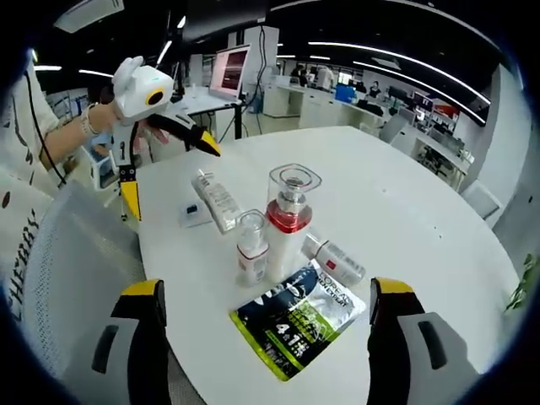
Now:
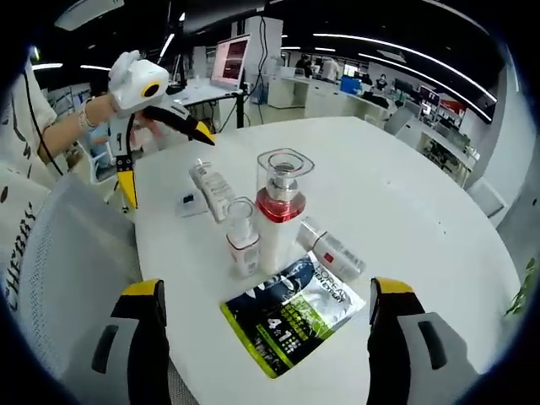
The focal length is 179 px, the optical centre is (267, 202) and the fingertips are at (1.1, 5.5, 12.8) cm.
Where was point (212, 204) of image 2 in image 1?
[215, 215]
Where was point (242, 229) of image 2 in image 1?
[252, 240]
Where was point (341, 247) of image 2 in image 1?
[342, 255]
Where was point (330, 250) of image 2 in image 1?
[332, 257]
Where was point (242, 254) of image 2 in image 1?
[252, 263]
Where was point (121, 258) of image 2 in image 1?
[125, 269]
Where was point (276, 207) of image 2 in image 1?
[285, 219]
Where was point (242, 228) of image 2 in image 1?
[253, 238]
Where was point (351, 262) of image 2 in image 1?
[352, 268]
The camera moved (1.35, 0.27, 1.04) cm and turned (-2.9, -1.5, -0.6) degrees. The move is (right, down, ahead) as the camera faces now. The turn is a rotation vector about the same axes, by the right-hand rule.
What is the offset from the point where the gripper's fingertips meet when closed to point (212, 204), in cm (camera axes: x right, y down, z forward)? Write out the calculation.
Same point in image 1: (215, 215)
Lens distortion: small
Without the rotation = (215, 215) rotated by (2.9, 1.5, 0.6) degrees = (220, 205)
Disparity in x = 220 − 212 = 8 px, too small to triangulate
Depth by eye ≈ 31.3 cm
Right of the camera ≈ -9.9 cm
Down from the camera ≈ 0.3 cm
Offset = (right, down, depth) − fingertips = (-9.9, 0.3, 31.3) − (1.1, 5.5, 12.8) = (-11.0, -5.2, 18.5) cm
Between the fingers? no
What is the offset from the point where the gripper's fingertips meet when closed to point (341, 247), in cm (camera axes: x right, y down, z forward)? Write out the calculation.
Same point in image 1: (342, 255)
Lens distortion: small
Without the rotation = (342, 255) rotated by (2.9, 1.5, 0.6) degrees = (346, 247)
Disparity in x = 346 − 341 = 5 px, too small to triangulate
Depth by eye ≈ 23.5 cm
Right of the camera ≈ 10.6 cm
Down from the camera ≈ 6.4 cm
Offset = (right, down, depth) − fingertips = (10.6, 6.4, 23.5) − (1.1, 5.5, 12.8) = (9.5, 0.9, 10.7) cm
Between the fingers? no
